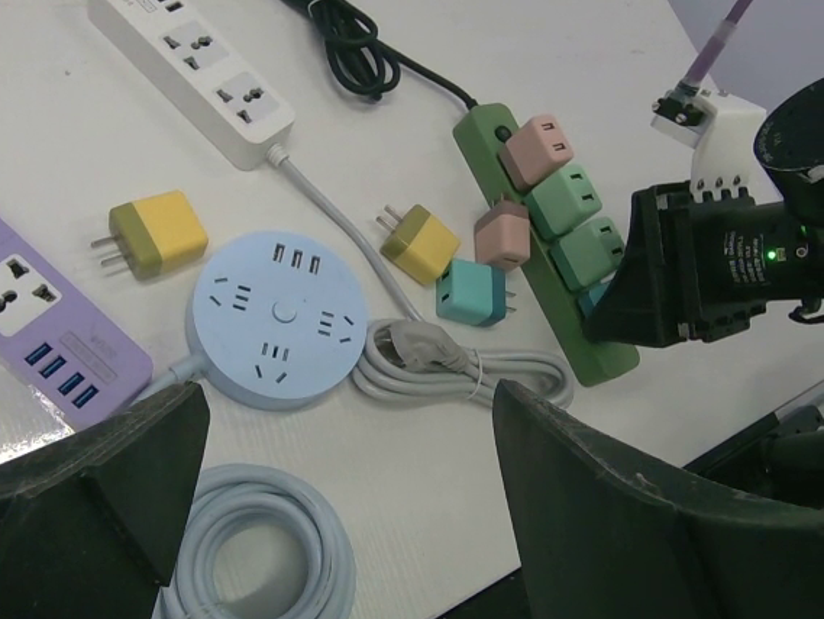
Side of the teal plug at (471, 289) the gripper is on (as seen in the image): left
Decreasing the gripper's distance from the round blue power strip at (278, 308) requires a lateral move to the left.
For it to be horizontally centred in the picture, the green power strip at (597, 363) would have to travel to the left.
